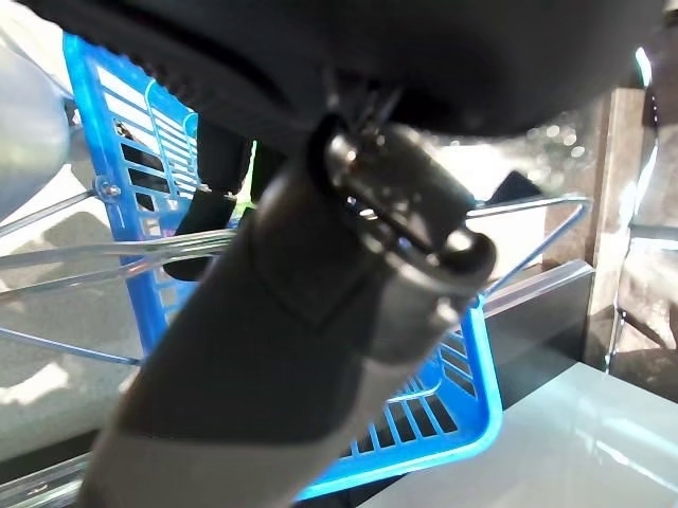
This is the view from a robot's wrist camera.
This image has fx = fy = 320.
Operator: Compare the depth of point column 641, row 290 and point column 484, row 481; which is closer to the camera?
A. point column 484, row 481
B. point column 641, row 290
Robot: A
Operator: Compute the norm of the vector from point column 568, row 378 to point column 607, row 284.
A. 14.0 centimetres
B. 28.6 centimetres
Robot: B
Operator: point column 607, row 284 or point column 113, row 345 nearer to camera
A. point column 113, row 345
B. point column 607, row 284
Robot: A
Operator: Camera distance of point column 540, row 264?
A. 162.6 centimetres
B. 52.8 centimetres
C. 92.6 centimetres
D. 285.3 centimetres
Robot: C
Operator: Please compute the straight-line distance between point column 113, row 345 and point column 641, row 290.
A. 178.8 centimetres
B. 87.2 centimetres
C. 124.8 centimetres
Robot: C
